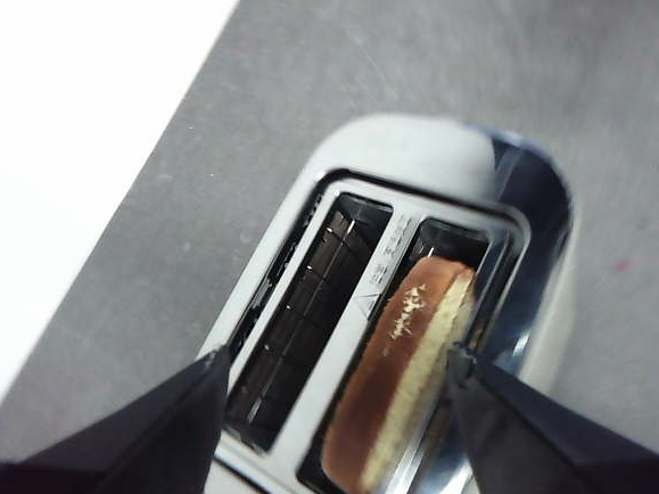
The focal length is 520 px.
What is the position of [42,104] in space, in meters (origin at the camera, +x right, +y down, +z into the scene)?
(-0.287, -0.143, 0.529)

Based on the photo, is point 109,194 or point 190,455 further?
point 109,194

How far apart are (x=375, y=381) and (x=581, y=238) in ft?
0.931

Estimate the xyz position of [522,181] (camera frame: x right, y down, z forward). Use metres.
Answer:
(0.094, -0.032, 0.250)

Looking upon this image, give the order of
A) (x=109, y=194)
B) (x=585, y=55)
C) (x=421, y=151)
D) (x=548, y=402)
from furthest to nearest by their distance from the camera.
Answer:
(x=109, y=194)
(x=585, y=55)
(x=421, y=151)
(x=548, y=402)

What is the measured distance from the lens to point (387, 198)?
278mm

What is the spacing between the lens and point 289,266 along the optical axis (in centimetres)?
28.8

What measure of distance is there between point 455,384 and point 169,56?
627 mm

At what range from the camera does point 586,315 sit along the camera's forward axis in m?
0.383

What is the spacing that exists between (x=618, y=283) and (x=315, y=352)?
0.772 feet

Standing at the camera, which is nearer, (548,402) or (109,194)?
(548,402)

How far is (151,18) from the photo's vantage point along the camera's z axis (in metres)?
0.612

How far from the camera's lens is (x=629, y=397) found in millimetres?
352

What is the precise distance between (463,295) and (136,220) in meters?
0.485

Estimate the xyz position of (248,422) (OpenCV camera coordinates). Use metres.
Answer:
(-0.042, 0.093, 0.271)

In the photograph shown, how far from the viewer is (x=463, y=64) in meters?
0.519

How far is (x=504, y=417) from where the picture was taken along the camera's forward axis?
0.315 feet

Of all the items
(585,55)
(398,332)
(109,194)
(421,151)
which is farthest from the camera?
(109,194)

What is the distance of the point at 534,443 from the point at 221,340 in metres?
0.221

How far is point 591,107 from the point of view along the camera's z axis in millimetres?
447

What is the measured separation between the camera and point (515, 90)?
485 millimetres

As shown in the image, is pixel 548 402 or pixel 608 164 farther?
pixel 608 164

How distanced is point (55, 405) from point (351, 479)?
1.551ft
